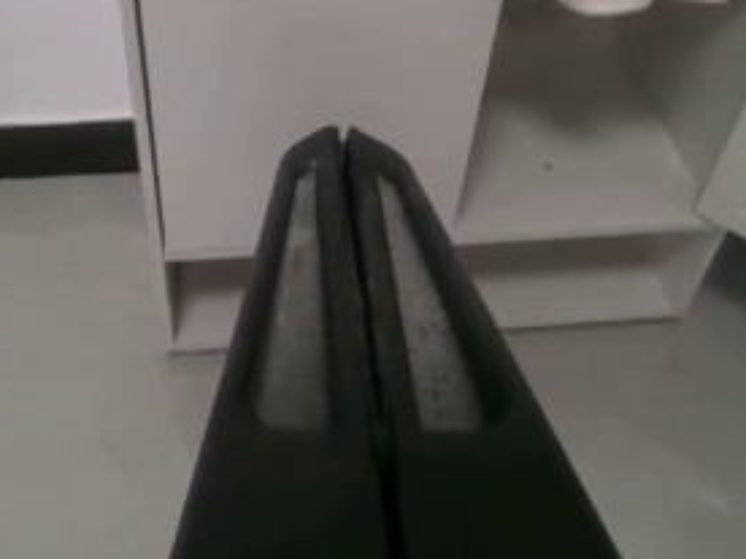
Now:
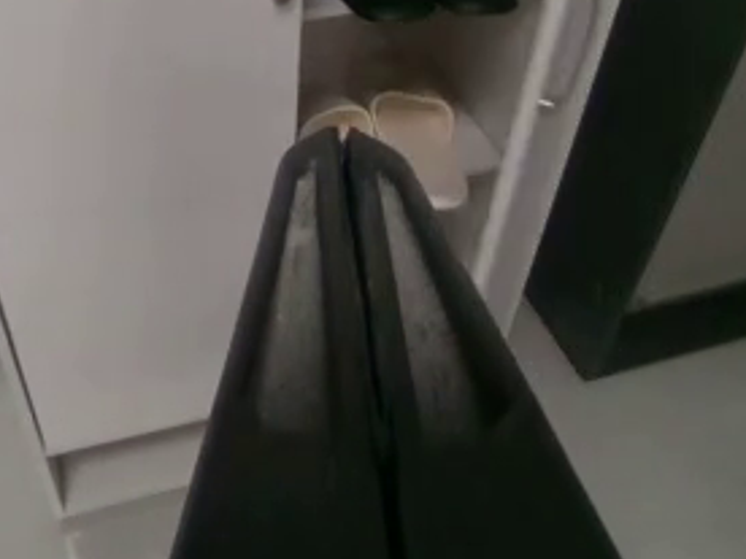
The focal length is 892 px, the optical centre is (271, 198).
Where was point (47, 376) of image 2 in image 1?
[183, 131]
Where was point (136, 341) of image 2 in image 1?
[294, 104]
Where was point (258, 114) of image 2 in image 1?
out of view
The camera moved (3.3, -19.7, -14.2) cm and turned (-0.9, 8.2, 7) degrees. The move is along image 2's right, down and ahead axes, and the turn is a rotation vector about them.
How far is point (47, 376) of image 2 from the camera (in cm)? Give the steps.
Same point in image 1: (183, 131)
Lens distortion: small
With the camera's turn undone = (183, 131) rotated by (0.9, -8.2, -7) degrees = (43, 134)
Shift in y = 134 - 376 = -242 px
Pixels from centre = 134 - 198 = -64 px
Depth = (focal length * move down - pixels from centre * move ahead) / shift = (892 * (-19.7) - (-64) * (-14.2)) / (-242) = (-17572.4 - 908.8) / (-242) = -18481.2 / (-242) = 76.4 cm
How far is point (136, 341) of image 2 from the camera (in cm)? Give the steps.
Same point in image 1: (294, 104)
Lens distortion: small
With the camera's turn undone = (294, 104) rotated by (0.9, -8.2, -7) degrees = (153, 95)
Shift in y = 95 - 341 = -246 px
Pixels from centre = 95 - 198 = -103 px
Depth = (focal length * move down - pixels from centre * move ahead) / shift = (892 * (-19.7) - (-103) * (-14.2)) / (-246) = (-17572.4 - 1462.6) / (-246) = -19035 / (-246) = 77.4 cm
